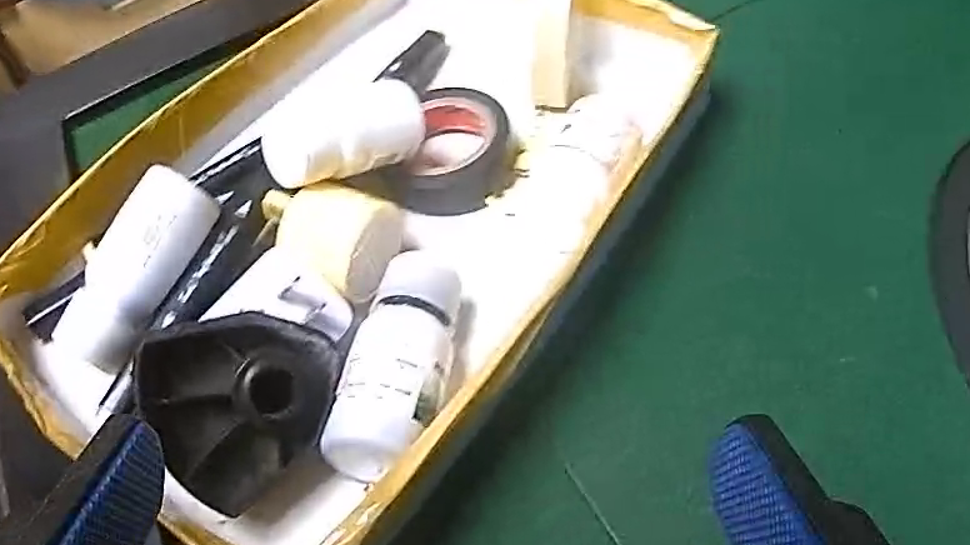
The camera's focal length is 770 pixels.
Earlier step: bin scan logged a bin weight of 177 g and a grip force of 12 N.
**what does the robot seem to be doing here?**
picking items from a bin

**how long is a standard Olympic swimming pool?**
It's 50 metres long.

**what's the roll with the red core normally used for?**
taping or wrapping things

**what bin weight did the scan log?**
The scan logged a bin weight of 177 g.

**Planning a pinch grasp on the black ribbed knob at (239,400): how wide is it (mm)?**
51 millimeters

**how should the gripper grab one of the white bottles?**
Close gently around the middle of the body so it doesn't get crushed or slip.

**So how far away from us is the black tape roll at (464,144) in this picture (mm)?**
Depth: 268 millimeters.

